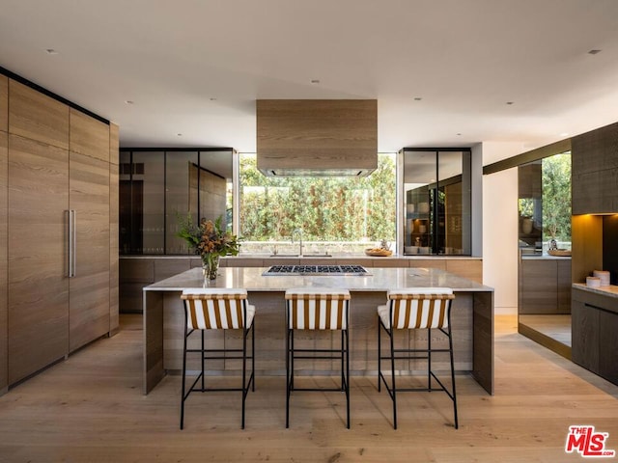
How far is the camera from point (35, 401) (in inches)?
121

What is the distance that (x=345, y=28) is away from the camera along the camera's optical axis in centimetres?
252

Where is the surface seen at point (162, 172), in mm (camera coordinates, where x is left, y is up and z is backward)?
(2487, 1009, -6461)

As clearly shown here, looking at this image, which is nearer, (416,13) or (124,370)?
(416,13)

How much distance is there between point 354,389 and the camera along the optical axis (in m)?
3.29

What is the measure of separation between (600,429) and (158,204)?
20.4 feet

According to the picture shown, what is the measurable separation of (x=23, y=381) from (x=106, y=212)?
80.7 inches

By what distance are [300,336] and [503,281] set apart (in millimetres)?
4054

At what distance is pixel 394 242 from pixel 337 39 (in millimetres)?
4475

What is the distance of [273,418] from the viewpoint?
9.27 ft

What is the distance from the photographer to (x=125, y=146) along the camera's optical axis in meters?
6.33

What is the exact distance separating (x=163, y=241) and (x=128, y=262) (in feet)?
2.18

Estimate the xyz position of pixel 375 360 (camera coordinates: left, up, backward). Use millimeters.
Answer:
(-614, -1196, -3527)

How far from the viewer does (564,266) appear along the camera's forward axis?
411cm

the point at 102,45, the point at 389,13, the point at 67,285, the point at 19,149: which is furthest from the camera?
the point at 67,285

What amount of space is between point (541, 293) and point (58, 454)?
15.8ft

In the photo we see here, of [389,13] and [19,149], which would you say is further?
[19,149]

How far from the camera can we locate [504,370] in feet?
12.2

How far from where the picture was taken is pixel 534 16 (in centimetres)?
236

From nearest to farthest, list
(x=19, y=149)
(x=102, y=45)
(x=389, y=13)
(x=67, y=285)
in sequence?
(x=389, y=13)
(x=102, y=45)
(x=19, y=149)
(x=67, y=285)

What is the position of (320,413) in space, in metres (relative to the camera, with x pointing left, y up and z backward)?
(-0.08, -1.38, -2.88)

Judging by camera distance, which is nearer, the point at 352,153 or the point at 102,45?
the point at 102,45

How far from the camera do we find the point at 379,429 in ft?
8.72
